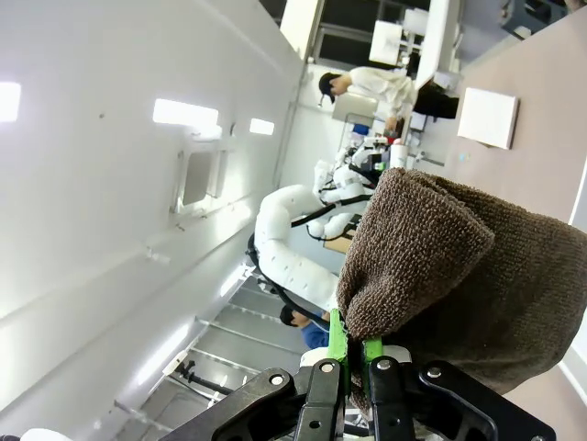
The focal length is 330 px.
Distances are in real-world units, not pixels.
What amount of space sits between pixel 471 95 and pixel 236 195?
3.90 m

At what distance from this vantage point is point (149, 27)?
1852mm

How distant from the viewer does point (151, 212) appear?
2592 millimetres

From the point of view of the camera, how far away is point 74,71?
55.74 inches

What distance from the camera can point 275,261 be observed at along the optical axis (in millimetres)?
959

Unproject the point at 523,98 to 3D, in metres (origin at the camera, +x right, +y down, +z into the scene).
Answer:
(0.434, -0.243, 0.476)

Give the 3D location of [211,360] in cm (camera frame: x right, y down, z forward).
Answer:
(-87.2, 147.2, 354.3)

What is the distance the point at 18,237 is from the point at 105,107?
0.93 meters

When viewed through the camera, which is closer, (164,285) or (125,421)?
(125,421)

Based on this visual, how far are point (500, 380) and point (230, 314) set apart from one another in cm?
462.6

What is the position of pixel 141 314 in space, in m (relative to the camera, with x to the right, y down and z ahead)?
(-1.308, 0.749, 2.734)

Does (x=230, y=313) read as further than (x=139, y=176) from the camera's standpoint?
Yes

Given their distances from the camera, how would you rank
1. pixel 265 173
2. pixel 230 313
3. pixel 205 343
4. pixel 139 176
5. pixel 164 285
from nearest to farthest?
pixel 139 176, pixel 164 285, pixel 205 343, pixel 230 313, pixel 265 173

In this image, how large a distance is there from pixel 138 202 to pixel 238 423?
258.3 cm

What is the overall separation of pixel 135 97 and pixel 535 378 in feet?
7.97

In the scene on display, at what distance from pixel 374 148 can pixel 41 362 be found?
86.78 inches

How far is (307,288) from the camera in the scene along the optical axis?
0.93m

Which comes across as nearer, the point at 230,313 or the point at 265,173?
the point at 230,313

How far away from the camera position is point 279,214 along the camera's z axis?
3.361ft

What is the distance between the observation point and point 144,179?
2385 millimetres

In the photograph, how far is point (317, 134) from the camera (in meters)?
5.96

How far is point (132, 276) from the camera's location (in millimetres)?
2502

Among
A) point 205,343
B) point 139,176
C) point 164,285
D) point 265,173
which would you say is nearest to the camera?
point 139,176
